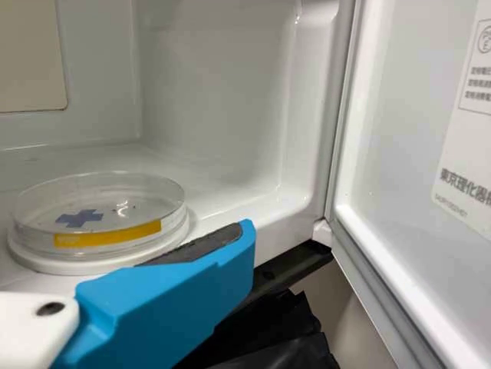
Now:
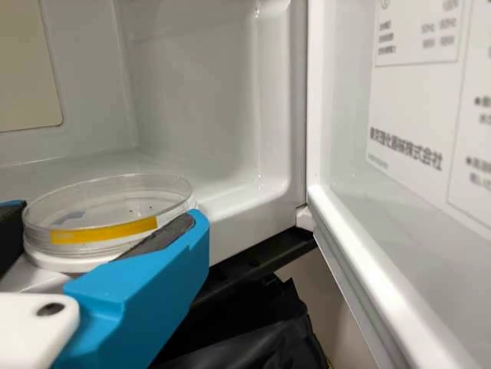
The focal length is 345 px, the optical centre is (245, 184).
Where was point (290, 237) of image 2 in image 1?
[304, 249]
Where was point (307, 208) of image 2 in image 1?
[325, 223]
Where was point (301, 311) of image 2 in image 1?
[315, 328]
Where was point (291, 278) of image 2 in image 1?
[303, 291]
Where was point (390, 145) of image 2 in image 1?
[473, 194]
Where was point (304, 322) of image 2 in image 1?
[320, 341]
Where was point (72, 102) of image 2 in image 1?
[78, 86]
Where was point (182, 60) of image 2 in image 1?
[204, 56]
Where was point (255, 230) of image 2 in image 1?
[275, 243]
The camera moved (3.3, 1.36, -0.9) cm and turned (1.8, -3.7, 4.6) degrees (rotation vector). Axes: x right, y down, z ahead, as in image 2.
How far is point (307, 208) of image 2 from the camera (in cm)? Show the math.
Same point in image 1: (325, 223)
Lens distortion: small
Corrected for the turn = (325, 223) rotated by (-1.8, 3.7, -4.6) degrees = (353, 227)
Shift in x = 353 - 307 = 46 px
Pixels from centre = 353 - 245 = 108 px
Depth = (focal length × move right - pixels from centre × move ahead) / shift = (345 × 3.3 - 108 × (-0.9)) / 46 = (1138.5 - (-97.2)) / 46 = 1235.7 / 46 = 26.9 cm
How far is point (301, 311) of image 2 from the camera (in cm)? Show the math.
Same point in image 1: (315, 328)
Lens distortion: small
Corrected for the turn = (315, 328) rotated by (-1.8, 3.7, -4.6) degrees = (352, 336)
Shift in x = 352 - 301 = 51 px
Pixels from centre = 352 - 245 = 107 px
Depth = (focal length × move right - pixels from centre × move ahead) / shift = (345 × 3.3 - 107 × (-0.9)) / 51 = (1138.5 - (-96.3)) / 51 = 1234.8 / 51 = 24.2 cm
